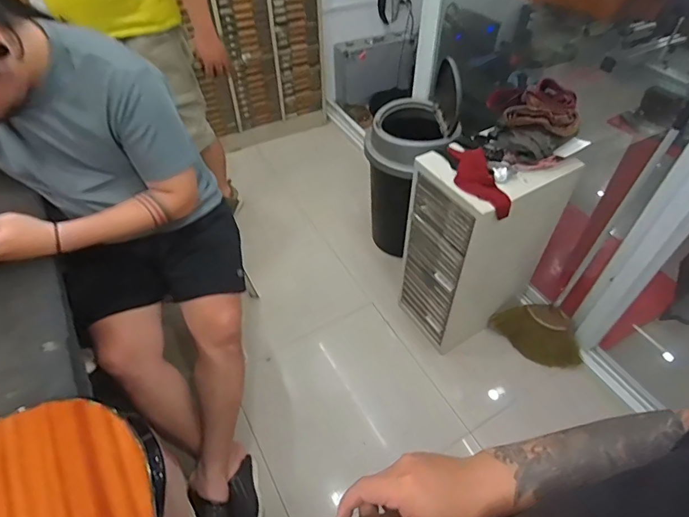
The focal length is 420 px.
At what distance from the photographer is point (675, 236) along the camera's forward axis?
1.14m

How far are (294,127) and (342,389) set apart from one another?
167.6 centimetres

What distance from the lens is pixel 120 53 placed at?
0.90 metres

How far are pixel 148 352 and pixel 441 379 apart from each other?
0.98 meters

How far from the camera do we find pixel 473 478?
1.237 feet

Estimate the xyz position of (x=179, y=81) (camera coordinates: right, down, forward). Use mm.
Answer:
(-612, -660, 1602)

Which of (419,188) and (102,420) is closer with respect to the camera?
(102,420)

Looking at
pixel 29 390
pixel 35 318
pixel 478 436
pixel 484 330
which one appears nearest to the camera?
pixel 29 390

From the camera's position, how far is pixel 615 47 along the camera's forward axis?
126.8cm

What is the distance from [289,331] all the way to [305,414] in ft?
1.18

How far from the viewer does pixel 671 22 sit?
1.35m

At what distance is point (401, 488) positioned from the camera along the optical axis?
0.37 m

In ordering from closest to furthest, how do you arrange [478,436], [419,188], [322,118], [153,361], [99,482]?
[99,482]
[153,361]
[419,188]
[478,436]
[322,118]

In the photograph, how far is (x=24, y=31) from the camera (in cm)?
81.0

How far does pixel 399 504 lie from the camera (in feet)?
1.20

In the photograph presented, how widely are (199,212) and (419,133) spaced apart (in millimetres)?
829

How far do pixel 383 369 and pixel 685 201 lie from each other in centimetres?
108.4

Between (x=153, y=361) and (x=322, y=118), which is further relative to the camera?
(x=322, y=118)

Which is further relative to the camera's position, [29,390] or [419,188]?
[419,188]

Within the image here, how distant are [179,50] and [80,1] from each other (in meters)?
0.30

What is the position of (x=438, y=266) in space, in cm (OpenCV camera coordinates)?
(30.5, 2.5, 135.9)

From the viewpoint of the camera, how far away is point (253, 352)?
5.288 feet

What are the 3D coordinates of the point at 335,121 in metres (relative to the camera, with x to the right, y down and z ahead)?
(-0.056, -0.873, 2.697)
